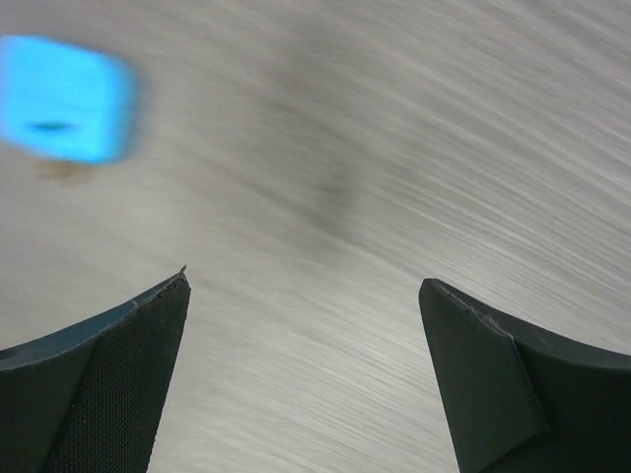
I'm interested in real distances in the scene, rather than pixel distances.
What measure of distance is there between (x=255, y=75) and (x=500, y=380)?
0.614 ft

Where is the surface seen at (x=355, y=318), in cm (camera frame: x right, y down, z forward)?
(2.4, 4.9, 23.5)

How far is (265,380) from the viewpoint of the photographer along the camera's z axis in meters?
0.245

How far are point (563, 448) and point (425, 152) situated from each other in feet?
0.556

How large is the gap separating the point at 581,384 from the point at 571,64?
0.205 meters

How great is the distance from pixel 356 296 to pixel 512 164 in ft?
0.380

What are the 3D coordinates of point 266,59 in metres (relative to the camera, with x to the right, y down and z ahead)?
(-0.027, -0.097, 0.208)

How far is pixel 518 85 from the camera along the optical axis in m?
0.207

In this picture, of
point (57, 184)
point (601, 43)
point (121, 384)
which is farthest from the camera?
point (57, 184)

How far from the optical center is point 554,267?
226 mm

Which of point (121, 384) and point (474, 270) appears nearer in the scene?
point (121, 384)

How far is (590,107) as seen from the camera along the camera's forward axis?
20.8cm

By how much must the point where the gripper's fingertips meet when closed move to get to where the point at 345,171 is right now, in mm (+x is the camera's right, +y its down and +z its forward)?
(20, -56, 69)

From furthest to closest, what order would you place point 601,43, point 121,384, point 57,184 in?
1. point 57,184
2. point 601,43
3. point 121,384

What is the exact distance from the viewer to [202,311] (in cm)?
23.7

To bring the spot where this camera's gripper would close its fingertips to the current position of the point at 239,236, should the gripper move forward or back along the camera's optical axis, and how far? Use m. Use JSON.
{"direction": "forward", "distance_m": 0.078}

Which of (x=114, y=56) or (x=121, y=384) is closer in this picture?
(x=121, y=384)

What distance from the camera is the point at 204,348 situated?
24.2 cm

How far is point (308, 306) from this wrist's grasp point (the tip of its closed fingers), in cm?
8.8

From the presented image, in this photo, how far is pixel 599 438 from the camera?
2.44 inches

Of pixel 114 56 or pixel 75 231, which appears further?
pixel 75 231

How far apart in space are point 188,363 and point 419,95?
8.31 inches

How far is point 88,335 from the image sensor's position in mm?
88

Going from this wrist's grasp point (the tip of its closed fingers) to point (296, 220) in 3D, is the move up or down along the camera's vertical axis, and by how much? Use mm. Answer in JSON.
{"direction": "up", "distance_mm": 29}

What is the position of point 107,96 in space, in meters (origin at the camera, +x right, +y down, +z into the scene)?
(-0.109, -0.074, 0.200)

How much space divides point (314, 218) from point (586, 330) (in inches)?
7.04

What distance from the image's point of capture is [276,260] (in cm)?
23.0
